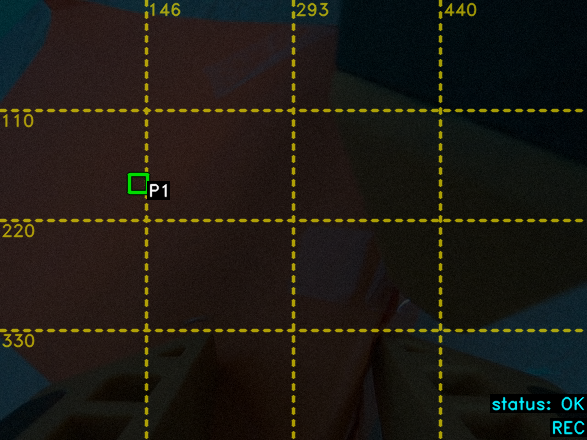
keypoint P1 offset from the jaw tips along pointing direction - 47mm.
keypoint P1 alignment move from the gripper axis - 54mm left; 28mm up.
